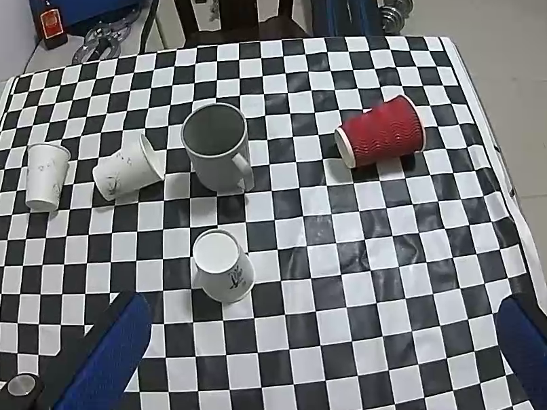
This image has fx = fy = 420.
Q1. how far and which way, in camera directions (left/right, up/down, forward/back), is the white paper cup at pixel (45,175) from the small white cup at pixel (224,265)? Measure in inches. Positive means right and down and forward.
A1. [-11.4, -3.8, +2.7]

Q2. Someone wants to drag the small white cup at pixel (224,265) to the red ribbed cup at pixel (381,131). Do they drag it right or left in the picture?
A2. right

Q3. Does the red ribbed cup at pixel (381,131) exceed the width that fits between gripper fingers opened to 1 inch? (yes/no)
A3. yes

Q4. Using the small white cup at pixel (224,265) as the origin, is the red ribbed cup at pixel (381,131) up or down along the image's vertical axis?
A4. up

